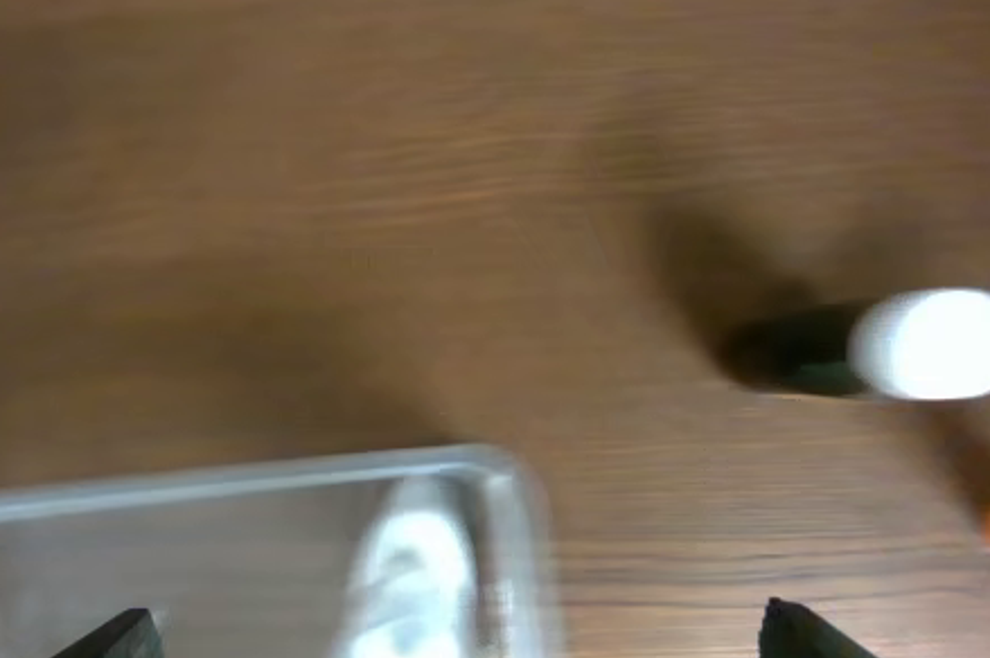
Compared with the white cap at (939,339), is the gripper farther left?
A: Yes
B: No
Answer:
A
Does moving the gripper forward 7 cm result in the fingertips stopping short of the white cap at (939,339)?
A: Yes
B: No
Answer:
A
